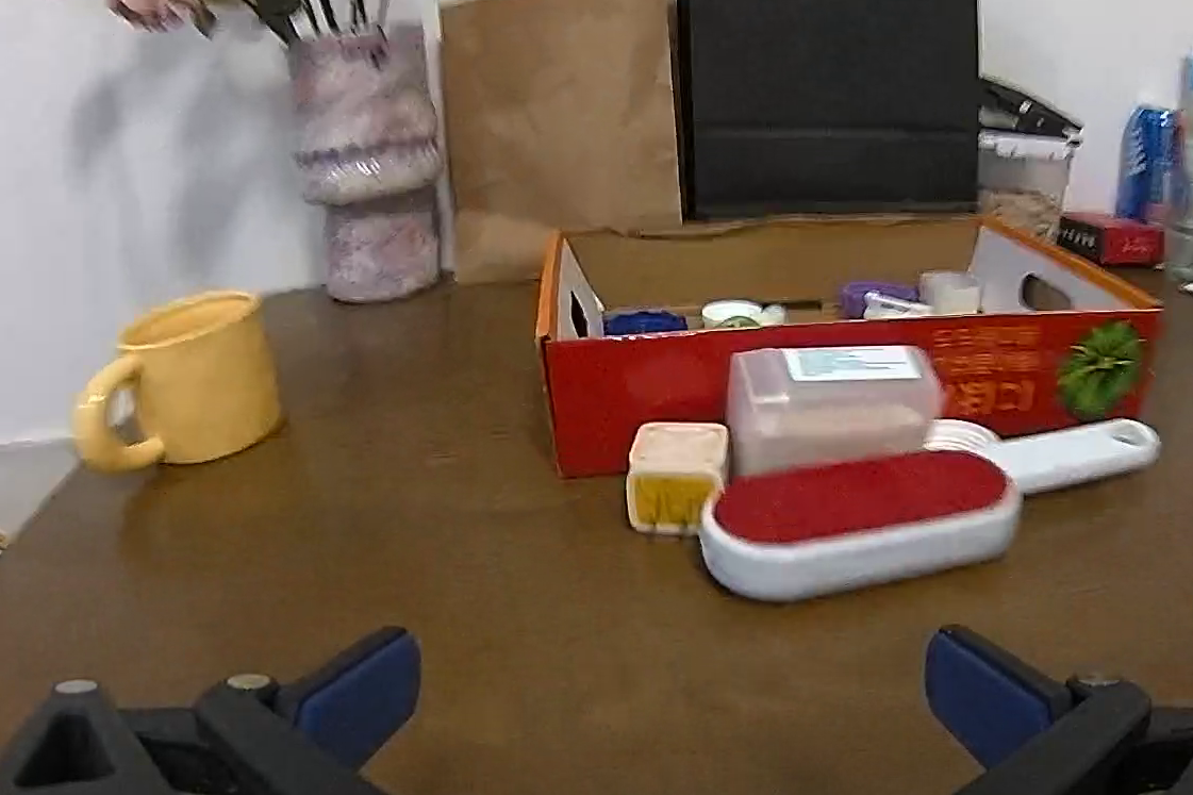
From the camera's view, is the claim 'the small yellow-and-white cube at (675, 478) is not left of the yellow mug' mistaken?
no
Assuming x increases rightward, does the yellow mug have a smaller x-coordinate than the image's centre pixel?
yes
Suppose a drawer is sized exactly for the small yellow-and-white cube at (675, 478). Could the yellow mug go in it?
no
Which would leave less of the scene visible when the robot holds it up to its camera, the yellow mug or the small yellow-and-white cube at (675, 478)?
the yellow mug
